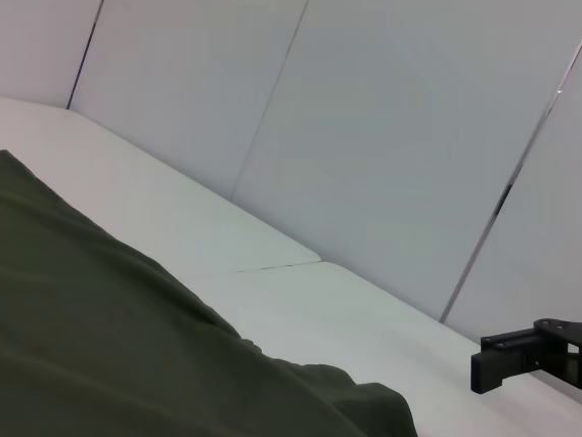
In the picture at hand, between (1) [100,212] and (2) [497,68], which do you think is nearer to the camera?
(1) [100,212]

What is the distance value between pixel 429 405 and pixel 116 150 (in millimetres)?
656

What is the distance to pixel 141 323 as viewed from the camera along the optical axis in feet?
1.609

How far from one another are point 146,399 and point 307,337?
0.238m

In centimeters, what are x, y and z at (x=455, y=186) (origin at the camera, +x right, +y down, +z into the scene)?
(21.9, -4.2, 83.0)

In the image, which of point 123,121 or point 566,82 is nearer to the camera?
point 566,82

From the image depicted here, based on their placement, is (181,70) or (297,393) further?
(181,70)

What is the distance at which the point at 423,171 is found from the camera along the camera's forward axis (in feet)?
2.791

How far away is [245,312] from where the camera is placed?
607mm

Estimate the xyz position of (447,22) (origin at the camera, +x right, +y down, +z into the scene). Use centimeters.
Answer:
(20.8, -26.1, 83.0)

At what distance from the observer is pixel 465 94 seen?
0.820m

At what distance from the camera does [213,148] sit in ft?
3.360

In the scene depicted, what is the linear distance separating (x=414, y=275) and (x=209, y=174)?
382 mm

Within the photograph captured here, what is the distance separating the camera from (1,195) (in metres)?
0.622

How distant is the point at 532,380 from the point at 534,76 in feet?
1.224

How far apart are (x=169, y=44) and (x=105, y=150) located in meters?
0.220

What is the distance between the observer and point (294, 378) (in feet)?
1.481

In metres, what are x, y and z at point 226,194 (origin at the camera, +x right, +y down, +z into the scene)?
(-0.105, -0.038, 1.012)

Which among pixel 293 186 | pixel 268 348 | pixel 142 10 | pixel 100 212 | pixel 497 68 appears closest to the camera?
pixel 268 348

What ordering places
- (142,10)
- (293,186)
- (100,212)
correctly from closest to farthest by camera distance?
(100,212) → (293,186) → (142,10)

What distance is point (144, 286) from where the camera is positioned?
0.558m

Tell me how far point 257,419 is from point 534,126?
543 mm

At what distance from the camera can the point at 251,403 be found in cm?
43.6
